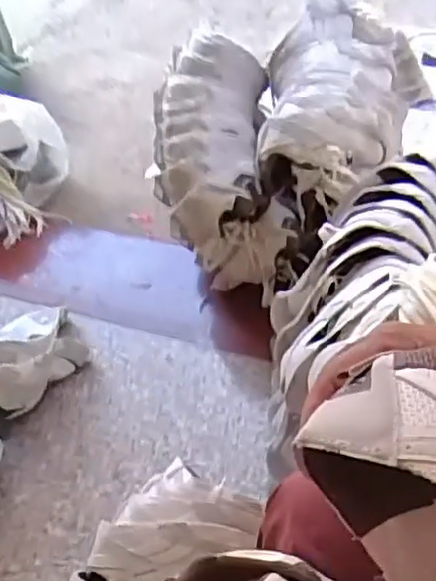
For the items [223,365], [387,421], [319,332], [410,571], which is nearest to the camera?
[387,421]

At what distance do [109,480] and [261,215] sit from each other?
46.8 cm

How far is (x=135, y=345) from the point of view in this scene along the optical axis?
123.4 cm

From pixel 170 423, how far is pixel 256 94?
1.824 feet

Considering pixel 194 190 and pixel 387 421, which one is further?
pixel 194 190

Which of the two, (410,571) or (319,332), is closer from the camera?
(410,571)

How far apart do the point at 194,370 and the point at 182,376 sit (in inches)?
0.95

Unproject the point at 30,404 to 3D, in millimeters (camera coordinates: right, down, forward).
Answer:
(-291, 187, 1115)

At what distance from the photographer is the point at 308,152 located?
1013 millimetres

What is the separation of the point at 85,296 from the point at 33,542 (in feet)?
1.74

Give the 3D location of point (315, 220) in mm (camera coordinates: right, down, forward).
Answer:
(162, -110, 1131)

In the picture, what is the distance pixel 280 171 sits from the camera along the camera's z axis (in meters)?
1.04

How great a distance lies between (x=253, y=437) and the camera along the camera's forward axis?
39.54 inches

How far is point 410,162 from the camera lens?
983 mm

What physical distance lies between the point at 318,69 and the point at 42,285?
0.69 meters

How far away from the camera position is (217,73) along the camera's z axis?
1.17 metres

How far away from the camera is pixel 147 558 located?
0.78 meters

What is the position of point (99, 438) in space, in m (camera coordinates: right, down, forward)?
(-0.190, 0.244, 1.117)

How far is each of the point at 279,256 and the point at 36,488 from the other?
1.757 feet

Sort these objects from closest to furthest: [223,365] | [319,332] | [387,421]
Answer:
[387,421]
[319,332]
[223,365]

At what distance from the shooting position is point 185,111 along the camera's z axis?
3.755 feet

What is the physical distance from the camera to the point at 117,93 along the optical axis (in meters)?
2.06

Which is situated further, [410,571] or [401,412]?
[410,571]
